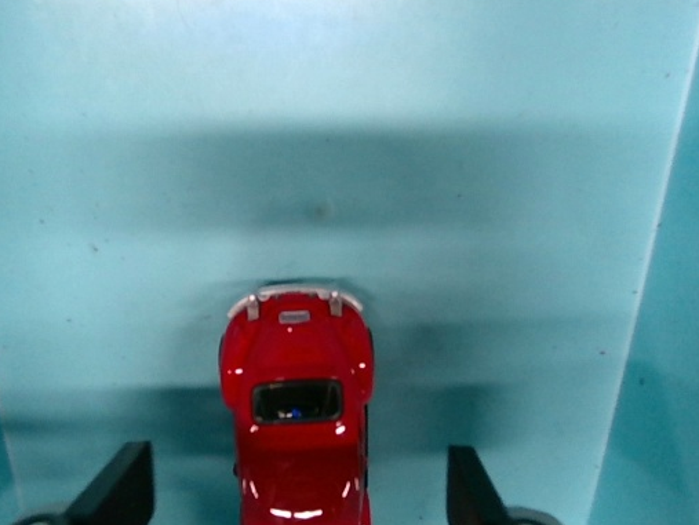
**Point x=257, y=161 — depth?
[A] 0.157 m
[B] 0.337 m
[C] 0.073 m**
[A]

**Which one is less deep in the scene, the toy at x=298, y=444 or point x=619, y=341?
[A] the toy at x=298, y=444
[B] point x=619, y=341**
[A]

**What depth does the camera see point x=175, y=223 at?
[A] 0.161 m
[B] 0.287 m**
[A]

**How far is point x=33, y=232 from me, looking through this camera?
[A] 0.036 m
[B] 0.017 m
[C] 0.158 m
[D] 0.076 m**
[C]

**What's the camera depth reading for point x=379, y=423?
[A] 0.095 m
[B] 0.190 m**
[B]

